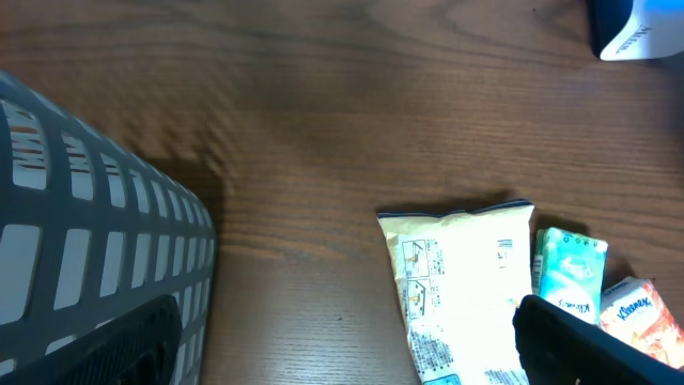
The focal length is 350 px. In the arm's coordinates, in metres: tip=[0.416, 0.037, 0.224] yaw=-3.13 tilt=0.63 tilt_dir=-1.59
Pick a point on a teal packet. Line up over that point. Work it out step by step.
Teal packet: at (571, 252)
Where the gripper would land: (338, 271)
Offset right in the image ≈ 0.199 m
Offset up in the image ≈ 0.018 m
Image right, in the arm's axes = (cos(yaw), sin(yaw)) = (cos(-3.13), sin(-3.13)) = (-1.000, -0.012)
Image up, in the arm's axes = (-sin(yaw), cos(yaw)) = (0.012, -1.000)
Move = offset right · image right + offset up · image up = 0.199 · (-1.000, -0.012) + 0.018 · (0.012, -1.000) = (-0.199, -0.020) m
Target = tip + move = (0.416, 0.037) + (-0.199, -0.020) = (0.217, 0.017) m
Length of the move = √((-0.199)² + (-0.020)²) = 0.200 m
Already lined up (within 0.02 m)? 0.200 ≥ 0.02, so no
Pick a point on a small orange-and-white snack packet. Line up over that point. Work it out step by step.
Small orange-and-white snack packet: at (637, 320)
Where the gripper would land: (338, 271)
Offset right in the image ≈ 0.253 m
Offset up in the image ≈ -0.038 m
Image right, in the arm's axes = (cos(yaw), sin(yaw)) = (cos(-3.13), sin(-3.13)) = (-1.000, -0.012)
Image up, in the arm's axes = (-sin(yaw), cos(yaw)) = (0.012, -1.000)
Move = offset right · image right + offset up · image up = 0.253 · (-1.000, -0.012) + (-0.038) · (0.012, -1.000) = (-0.253, 0.035) m
Target = tip + move = (0.416, 0.037) + (-0.253, 0.035) = (0.163, 0.072) m
Length of the move = √((-0.253)² + 0.035²) = 0.255 m
Already lined up (within 0.02 m)? 0.255 ≥ 0.02, so no
